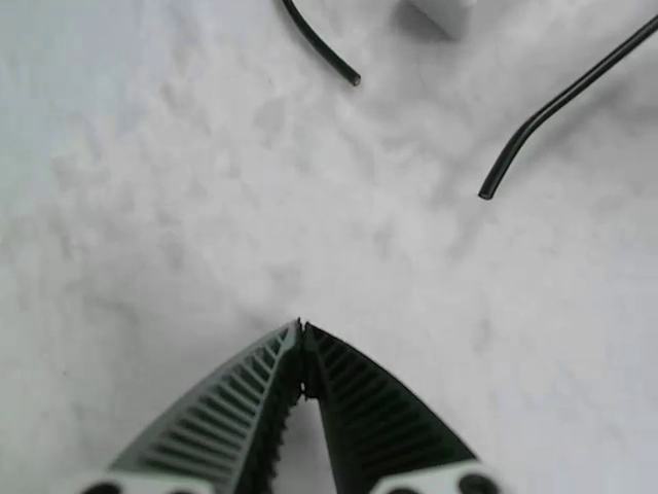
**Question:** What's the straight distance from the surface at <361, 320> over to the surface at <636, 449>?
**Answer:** about 7.8 cm

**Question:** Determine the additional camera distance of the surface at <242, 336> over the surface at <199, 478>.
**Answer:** about 7.0 cm

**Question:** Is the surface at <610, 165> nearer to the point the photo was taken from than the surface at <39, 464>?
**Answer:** yes

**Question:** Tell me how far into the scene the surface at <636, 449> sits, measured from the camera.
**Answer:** about 11.9 cm

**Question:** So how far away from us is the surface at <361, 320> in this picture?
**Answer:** about 14.1 cm

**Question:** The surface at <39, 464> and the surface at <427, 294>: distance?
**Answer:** about 14.5 cm

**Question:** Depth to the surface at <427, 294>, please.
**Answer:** about 13.7 cm

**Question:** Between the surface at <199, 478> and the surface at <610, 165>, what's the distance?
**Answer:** about 12.9 cm

